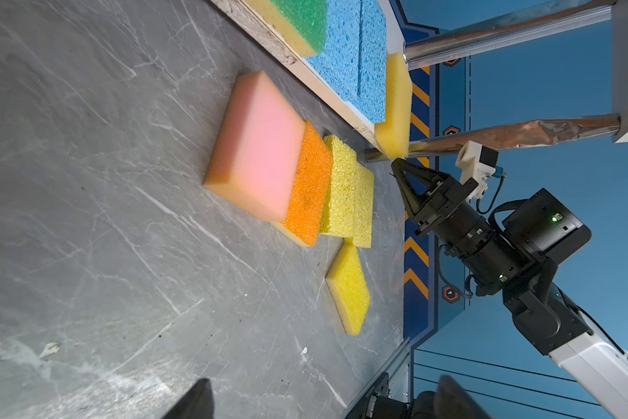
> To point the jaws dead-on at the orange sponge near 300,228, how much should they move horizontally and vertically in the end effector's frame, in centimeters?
Move the gripper 2.3 cm to the left and 5.0 cm down.
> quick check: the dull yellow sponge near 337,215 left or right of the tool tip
Right.
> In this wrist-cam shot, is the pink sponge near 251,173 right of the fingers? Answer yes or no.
no
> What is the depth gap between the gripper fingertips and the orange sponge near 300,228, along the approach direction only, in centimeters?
About 21.3 cm along the axis.
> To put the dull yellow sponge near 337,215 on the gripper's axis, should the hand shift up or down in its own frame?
Move down.
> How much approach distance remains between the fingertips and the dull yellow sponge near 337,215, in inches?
Estimated 11.5 in.
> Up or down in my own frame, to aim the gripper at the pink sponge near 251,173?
In gripper coordinates, the vertical direction toward the pink sponge near 251,173 is up.
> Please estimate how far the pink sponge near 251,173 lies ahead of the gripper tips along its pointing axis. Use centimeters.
I'd say 16.2 cm.
